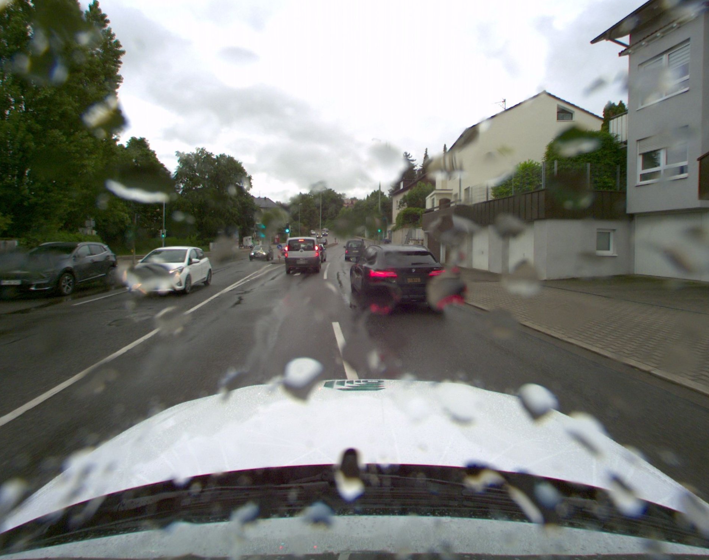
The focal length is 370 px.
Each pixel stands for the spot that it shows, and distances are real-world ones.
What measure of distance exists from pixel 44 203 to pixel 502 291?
60.8 feet

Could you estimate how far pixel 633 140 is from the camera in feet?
44.5

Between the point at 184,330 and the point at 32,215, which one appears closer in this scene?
the point at 184,330

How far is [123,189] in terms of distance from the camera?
23304 mm

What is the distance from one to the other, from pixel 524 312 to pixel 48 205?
18.8 meters

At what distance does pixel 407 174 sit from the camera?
254 ft

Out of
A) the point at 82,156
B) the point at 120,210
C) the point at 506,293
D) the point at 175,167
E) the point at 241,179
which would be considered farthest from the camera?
the point at 241,179

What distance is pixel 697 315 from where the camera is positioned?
285 inches

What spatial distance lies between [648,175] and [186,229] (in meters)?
56.5

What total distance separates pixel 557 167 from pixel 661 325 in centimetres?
1023

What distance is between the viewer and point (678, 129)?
11982 mm

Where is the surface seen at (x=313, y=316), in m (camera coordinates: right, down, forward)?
(-0.87, 0.72, 7.82)

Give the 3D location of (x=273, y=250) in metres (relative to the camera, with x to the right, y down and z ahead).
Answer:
(-6.17, -2.26, 27.51)

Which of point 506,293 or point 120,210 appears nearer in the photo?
point 506,293

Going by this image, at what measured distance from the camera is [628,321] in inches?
267

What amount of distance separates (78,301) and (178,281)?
258 centimetres

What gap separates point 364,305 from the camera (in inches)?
298

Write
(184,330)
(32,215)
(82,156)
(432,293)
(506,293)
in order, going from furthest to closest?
(82,156) > (32,215) > (506,293) > (432,293) > (184,330)

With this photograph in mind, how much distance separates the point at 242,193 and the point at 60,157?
57.8 m

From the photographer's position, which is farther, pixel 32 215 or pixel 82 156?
pixel 82 156

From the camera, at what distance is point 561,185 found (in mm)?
14856

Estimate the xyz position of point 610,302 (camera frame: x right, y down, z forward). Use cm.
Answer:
(598, 49, 880)

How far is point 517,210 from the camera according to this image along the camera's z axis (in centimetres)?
1529
